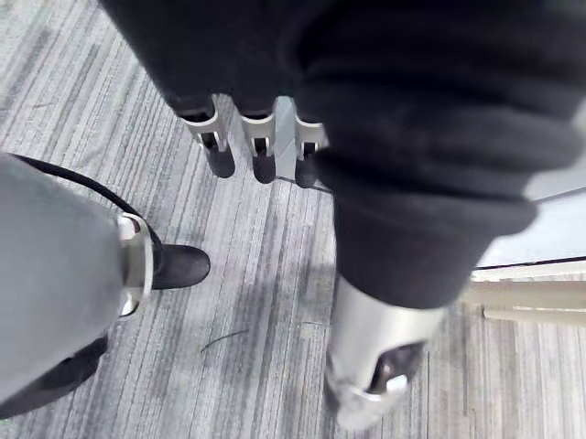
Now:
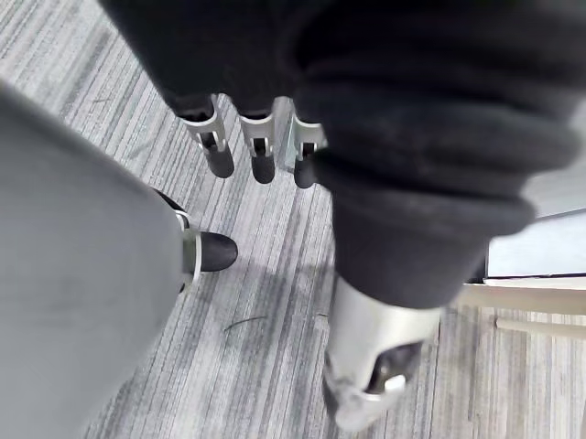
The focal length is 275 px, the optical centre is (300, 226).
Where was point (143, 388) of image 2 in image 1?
[112, 424]
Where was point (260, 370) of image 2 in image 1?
[244, 390]
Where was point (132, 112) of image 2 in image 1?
[79, 116]
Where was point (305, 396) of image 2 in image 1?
[295, 412]
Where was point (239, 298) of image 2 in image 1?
[216, 313]
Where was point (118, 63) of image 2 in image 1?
[61, 63]
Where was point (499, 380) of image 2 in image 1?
[491, 371]
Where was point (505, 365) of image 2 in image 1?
[496, 355]
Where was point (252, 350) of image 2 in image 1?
[233, 369]
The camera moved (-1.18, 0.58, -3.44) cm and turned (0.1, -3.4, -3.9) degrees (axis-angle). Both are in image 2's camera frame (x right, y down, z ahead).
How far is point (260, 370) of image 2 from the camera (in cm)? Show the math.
Same point in image 1: (244, 390)
Lens distortion: small
Corrected for the turn = (244, 390) rotated by (-0.1, 3.4, 3.9) degrees = (250, 385)
Disparity in y = 385 - 370 = 15 px
Pixels from centre = 385 - 226 = 159 px
Depth = (focal length * move down - pixels from centre * move ahead) / disparity = (275 * 0.58 - 159 * (-3.44)) / 15 = (159.5 - (-546.96)) / 15 = 706.46 / 15 = 47.1 cm
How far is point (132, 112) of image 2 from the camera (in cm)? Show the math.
Same point in image 1: (79, 116)
Lens distortion: small
Corrected for the turn = (79, 116) rotated by (-0.1, 3.4, 3.9) degrees = (112, 108)
Disparity in x = 112 - 132 = -20 px
Pixels from centre = 112 - 300 = -188 px
Depth = (focal length * move right - pixels from centre * move ahead) / disparity = (275 * (-1.18) - (-188) * (-3.44)) / (-20) = (-324.5 - 646.72) / (-20) = -971.22 / (-20) = 48.6 cm
